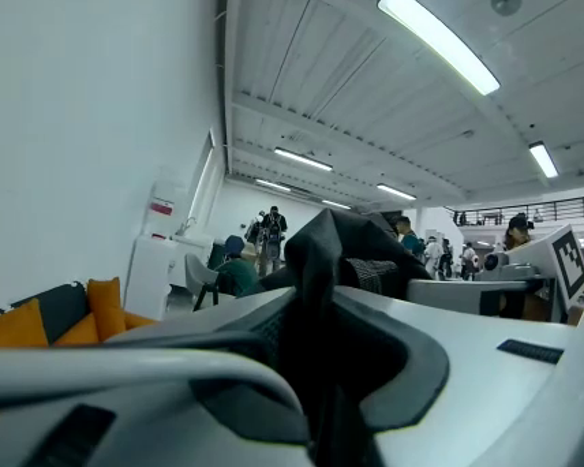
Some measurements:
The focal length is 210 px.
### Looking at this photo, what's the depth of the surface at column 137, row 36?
approximately 0.5 m

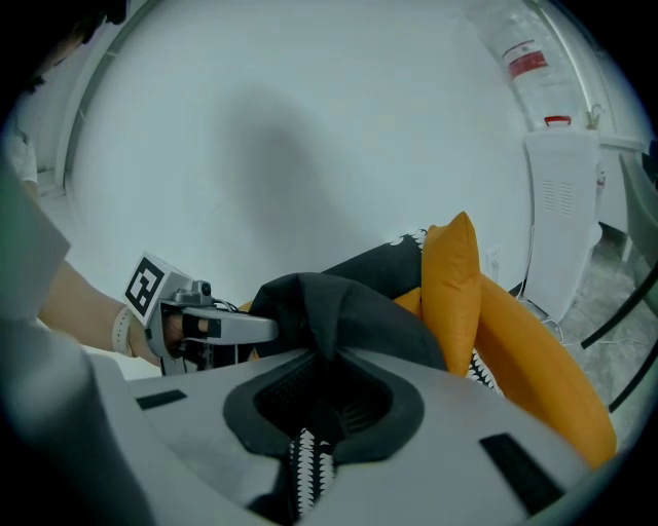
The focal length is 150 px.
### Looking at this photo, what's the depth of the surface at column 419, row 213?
approximately 0.4 m

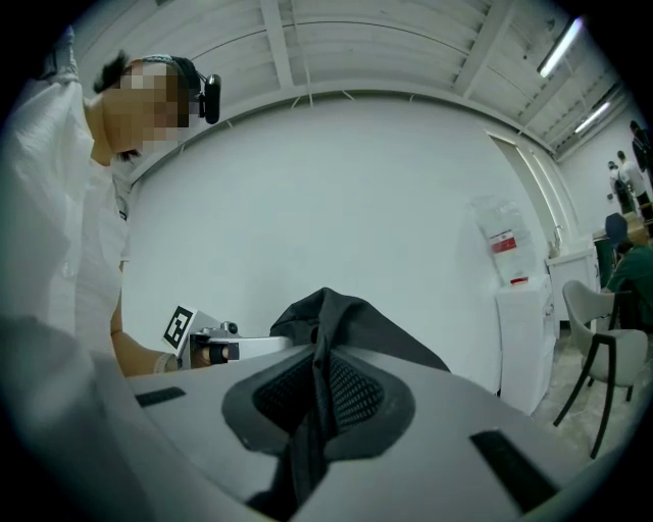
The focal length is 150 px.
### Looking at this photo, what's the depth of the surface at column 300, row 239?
approximately 0.7 m

